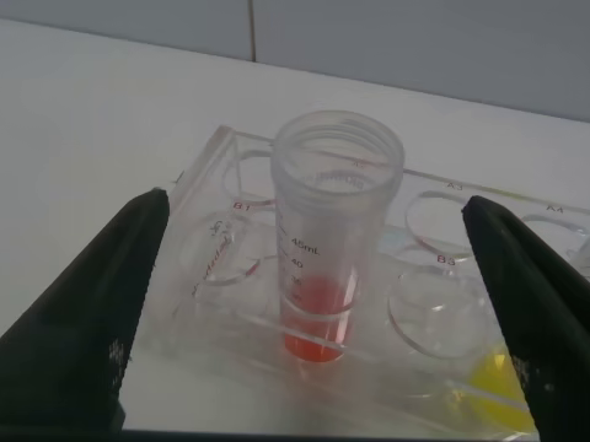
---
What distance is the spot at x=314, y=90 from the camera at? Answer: roughly 323mm
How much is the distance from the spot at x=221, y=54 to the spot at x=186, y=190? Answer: roughly 158mm
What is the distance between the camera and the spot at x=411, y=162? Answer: roughly 270mm
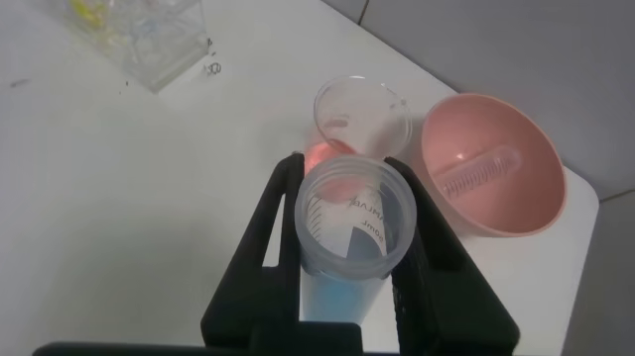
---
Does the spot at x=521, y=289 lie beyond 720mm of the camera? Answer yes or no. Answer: no
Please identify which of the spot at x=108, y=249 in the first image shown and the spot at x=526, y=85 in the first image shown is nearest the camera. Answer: the spot at x=108, y=249 in the first image shown
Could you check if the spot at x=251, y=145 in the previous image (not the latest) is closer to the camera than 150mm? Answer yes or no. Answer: no
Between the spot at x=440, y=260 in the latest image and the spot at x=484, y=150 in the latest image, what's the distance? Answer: roughly 327mm
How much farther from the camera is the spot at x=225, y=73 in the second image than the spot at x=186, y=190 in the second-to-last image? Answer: 106mm
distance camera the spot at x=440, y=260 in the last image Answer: roughly 83mm
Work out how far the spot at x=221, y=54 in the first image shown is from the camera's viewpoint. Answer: roughly 352mm
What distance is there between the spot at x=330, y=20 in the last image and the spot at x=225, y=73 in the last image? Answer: roughly 170mm
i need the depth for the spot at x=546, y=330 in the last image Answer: roughly 319mm
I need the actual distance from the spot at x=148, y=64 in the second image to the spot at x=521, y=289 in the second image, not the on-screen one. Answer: roughly 444mm
